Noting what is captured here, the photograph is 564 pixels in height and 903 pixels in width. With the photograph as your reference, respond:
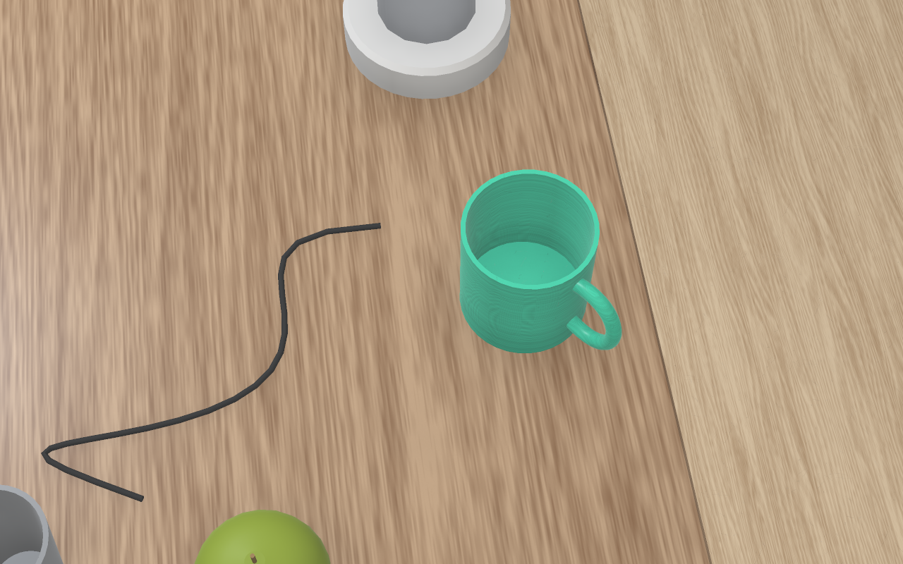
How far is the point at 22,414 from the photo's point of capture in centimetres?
87.7

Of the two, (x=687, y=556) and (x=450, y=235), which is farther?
(x=450, y=235)

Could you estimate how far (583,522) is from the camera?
2.767 feet

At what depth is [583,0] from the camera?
204.9 centimetres

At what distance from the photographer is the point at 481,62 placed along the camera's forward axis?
3.195ft

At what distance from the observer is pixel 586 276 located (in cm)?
84.4

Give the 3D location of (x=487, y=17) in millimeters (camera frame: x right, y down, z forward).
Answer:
(26, -188, 984)

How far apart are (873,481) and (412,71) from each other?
3.250ft

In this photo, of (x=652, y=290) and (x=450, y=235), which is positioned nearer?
(x=450, y=235)

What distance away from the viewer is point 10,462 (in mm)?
862

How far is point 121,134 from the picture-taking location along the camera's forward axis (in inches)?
38.51

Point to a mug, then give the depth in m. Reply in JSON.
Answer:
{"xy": [532, 249], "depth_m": 0.929}

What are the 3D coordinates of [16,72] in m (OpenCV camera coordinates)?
(-0.315, -0.152, 1.004)

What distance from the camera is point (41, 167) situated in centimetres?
96.5

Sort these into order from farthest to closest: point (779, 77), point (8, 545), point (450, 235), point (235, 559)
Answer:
point (779, 77)
point (450, 235)
point (8, 545)
point (235, 559)

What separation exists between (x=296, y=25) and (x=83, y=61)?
6.18 inches

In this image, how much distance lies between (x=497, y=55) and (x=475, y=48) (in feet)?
0.07

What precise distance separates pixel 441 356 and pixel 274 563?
19.7 centimetres
